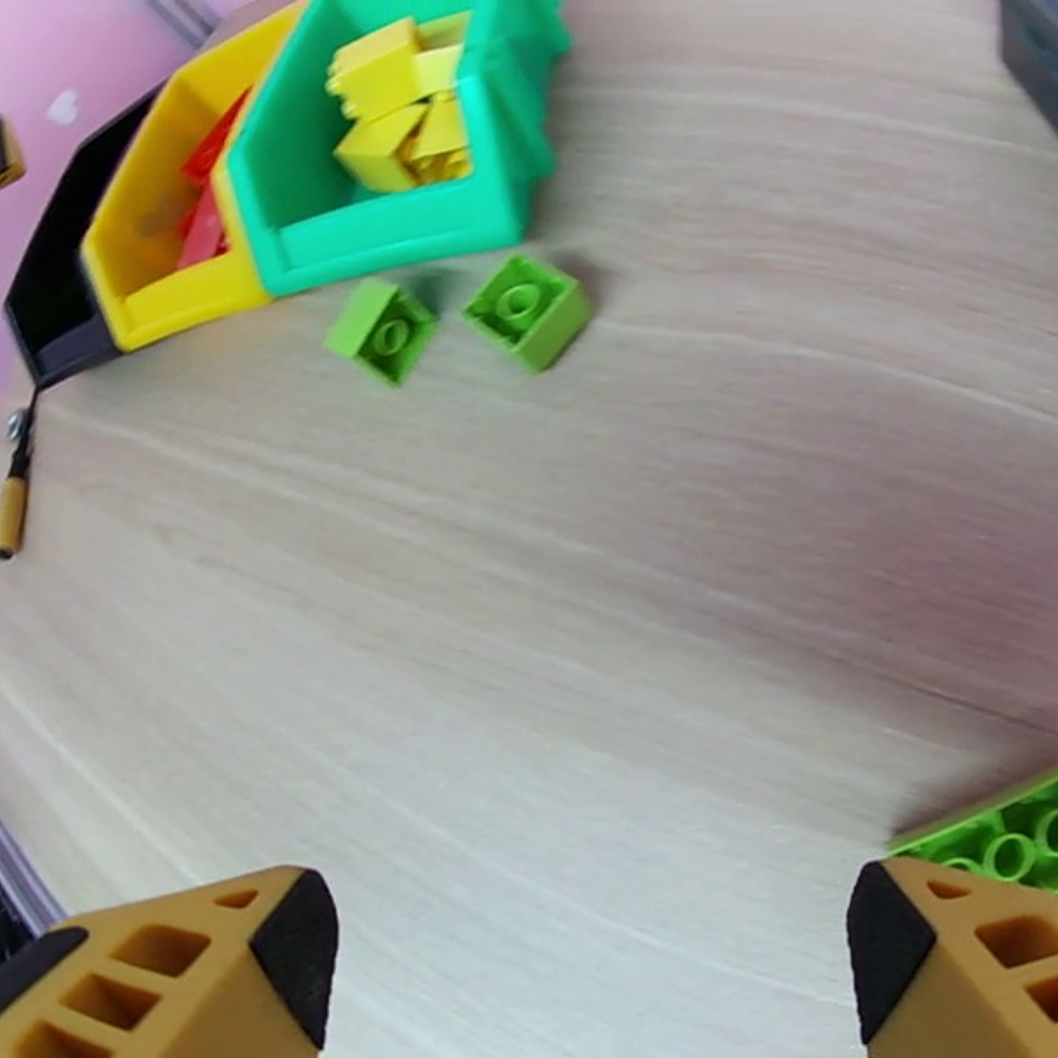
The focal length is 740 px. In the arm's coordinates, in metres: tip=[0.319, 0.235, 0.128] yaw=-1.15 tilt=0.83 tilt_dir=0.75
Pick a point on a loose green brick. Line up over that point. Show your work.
Loose green brick: at (1017, 832)
Going straight down, the gripper lands at: (728, 829)
Gap right in the image ~ 0.082 m
Gap up in the image ~ -0.007 m
Image right, in the arm's axes = (cos(yaw), sin(yaw)) = (cos(-1.15), sin(-1.15)) = (0.408, -0.913)
Image up, in the arm's axes = (-sin(yaw), cos(yaw)) = (0.913, 0.408)
Move = gap right * image right + gap up * image up = 0.082 * (0.408, -0.913) + (-0.007) * (0.913, 0.408) = (0.027, -0.078) m
Goal = tip + move = (0.319, 0.235) + (0.027, -0.078) = (0.346, 0.157) m
Distance to move = sqrt(0.027**2 + (-0.078)**2) = 0.083 m
Lined up already (within 0.02 m)? 0.083 >= 0.02, so no
